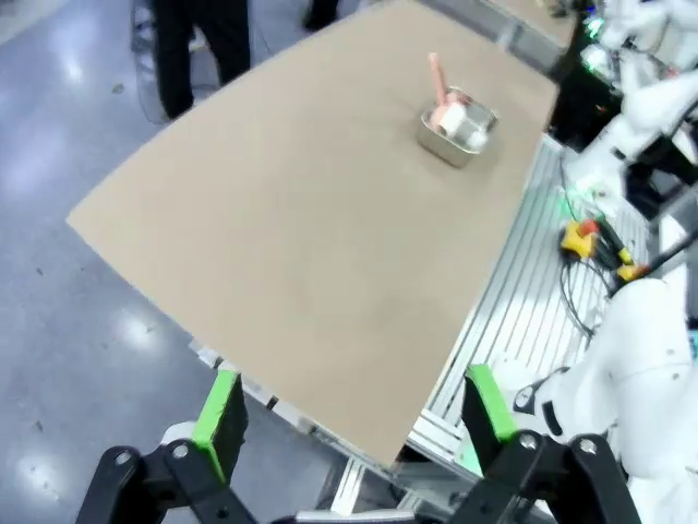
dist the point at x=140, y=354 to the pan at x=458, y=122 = 121.4 cm.
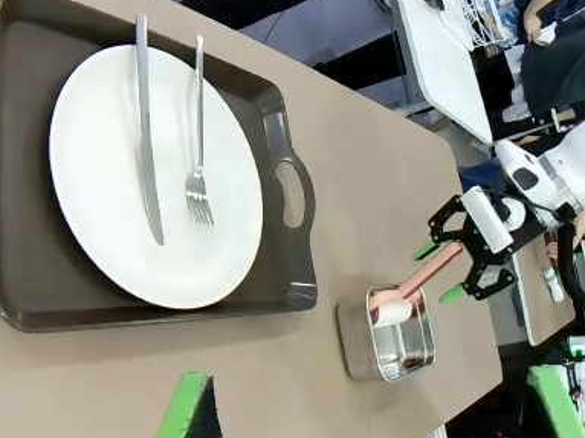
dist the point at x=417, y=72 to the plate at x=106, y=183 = 104.4 cm.
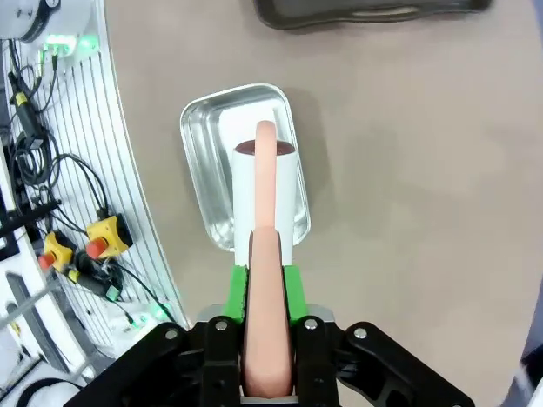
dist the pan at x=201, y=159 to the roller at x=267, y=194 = 22.2 cm.
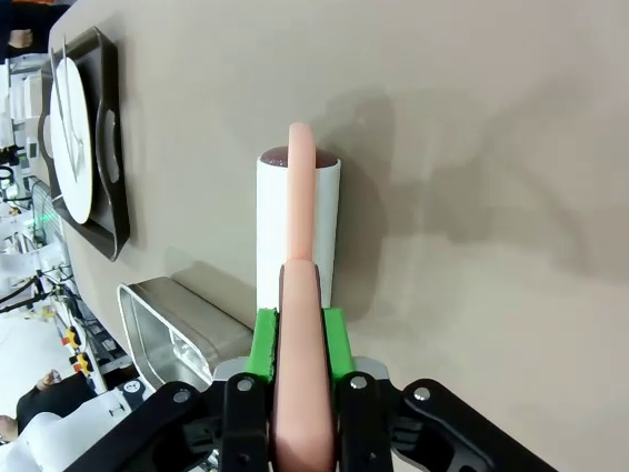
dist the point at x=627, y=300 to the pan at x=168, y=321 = 31.6 cm.
